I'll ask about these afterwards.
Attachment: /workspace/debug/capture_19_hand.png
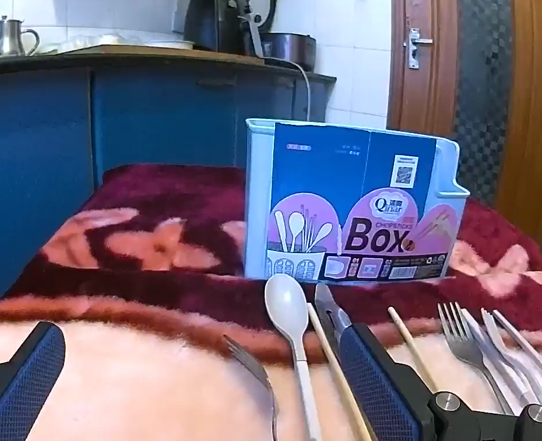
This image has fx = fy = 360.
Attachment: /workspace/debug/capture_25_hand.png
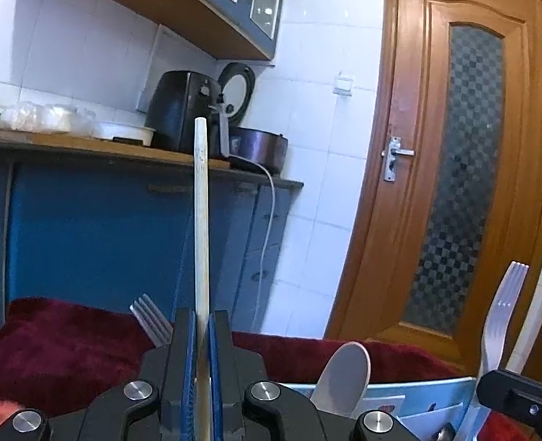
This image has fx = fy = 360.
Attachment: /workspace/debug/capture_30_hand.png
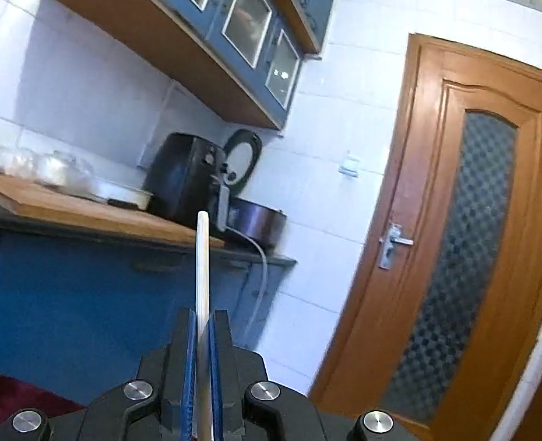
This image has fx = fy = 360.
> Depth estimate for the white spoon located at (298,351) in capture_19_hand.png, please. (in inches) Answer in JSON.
{"value_in": 7}
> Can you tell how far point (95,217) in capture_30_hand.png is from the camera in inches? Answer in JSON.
{"value_in": 19}
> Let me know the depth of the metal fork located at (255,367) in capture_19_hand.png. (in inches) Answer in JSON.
{"value_in": 7}
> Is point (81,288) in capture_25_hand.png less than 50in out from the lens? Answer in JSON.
{"value": true}
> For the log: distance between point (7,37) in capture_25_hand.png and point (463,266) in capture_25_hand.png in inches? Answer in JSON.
{"value_in": 69}
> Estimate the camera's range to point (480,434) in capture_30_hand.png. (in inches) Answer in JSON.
{"value_in": 44}
